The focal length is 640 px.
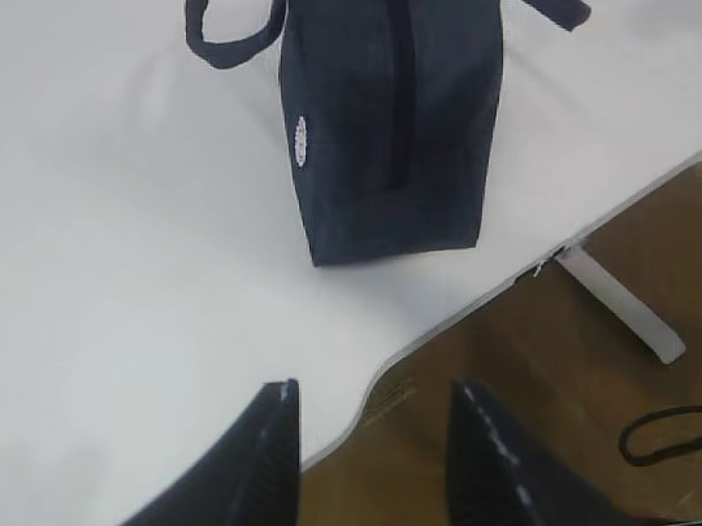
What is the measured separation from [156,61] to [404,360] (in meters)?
0.369

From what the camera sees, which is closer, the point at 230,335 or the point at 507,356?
the point at 230,335

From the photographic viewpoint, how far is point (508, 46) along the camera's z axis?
58.6 centimetres

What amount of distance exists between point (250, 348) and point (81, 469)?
12.3cm

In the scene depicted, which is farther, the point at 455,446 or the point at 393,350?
the point at 393,350

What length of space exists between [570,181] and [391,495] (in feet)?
2.177

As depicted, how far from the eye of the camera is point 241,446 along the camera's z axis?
91 mm

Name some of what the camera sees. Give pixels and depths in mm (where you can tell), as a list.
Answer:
- table leg (623, 304): 1114 mm
- black cable (688, 429)
- small pale label (300, 142)

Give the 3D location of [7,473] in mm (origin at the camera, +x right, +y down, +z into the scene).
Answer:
(-208, 128, 396)

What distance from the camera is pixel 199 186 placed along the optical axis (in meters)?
0.513

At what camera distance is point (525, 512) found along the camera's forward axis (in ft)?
0.248

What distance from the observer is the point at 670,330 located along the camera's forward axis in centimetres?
108.6

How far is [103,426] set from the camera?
16.11 inches

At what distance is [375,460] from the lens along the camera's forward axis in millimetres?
1027

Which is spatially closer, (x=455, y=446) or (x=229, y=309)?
(x=455, y=446)

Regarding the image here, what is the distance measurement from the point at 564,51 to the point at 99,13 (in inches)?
17.72

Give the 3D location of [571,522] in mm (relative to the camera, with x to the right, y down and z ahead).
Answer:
(25, 30, 73)

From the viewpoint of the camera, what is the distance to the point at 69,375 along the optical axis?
43.0 centimetres
